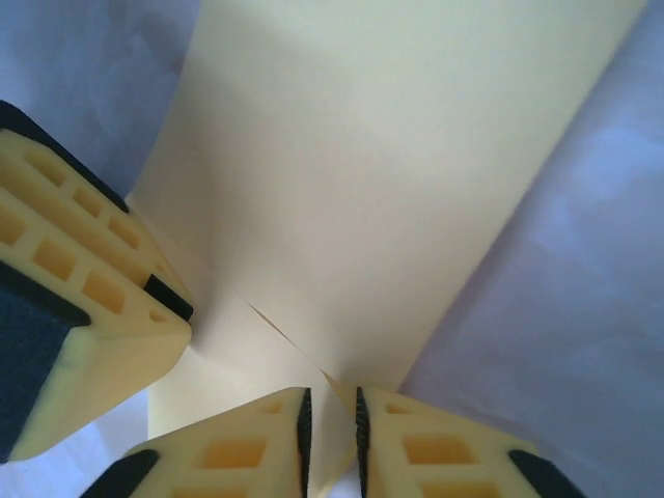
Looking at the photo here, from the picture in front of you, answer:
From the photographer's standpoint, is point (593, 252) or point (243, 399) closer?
point (593, 252)

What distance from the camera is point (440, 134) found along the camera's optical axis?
9.5 cm

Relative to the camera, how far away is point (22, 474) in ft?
0.469

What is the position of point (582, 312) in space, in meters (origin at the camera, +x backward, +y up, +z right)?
(-0.085, -0.012, 0.053)

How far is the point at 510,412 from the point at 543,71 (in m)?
0.075

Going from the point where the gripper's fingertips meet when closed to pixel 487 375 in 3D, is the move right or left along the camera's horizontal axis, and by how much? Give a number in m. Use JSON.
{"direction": "right", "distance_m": 0.034}

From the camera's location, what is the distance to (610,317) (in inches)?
3.28

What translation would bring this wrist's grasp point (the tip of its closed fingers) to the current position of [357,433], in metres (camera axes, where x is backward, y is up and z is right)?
(0.004, -0.004, 0.005)

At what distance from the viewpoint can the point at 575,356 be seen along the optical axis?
0.086m

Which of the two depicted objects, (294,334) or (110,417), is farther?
(110,417)

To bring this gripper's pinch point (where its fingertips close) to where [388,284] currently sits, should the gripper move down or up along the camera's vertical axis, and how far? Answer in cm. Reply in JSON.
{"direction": "up", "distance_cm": 2.8}

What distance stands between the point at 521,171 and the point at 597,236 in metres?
0.020

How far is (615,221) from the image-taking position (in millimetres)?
83

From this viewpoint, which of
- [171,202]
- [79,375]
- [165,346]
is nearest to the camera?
[79,375]

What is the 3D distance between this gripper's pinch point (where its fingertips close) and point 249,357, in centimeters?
3.1

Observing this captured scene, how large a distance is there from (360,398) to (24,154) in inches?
3.69

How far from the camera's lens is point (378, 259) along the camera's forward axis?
100 mm

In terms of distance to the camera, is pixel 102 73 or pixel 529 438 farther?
pixel 102 73

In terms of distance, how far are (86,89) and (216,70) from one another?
5.1 cm

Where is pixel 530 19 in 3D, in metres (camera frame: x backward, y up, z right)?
(-0.089, 0.051, 0.044)

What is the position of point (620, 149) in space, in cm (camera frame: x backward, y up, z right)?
(-8.3, 2.1, 5.9)

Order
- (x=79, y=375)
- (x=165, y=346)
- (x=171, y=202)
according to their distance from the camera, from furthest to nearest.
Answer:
1. (x=171, y=202)
2. (x=165, y=346)
3. (x=79, y=375)

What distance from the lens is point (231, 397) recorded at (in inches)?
4.49

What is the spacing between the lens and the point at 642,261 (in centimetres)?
8.1

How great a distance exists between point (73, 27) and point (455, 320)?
6.05 inches

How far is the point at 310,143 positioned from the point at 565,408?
8.5 centimetres

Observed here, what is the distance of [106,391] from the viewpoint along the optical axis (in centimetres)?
8.9
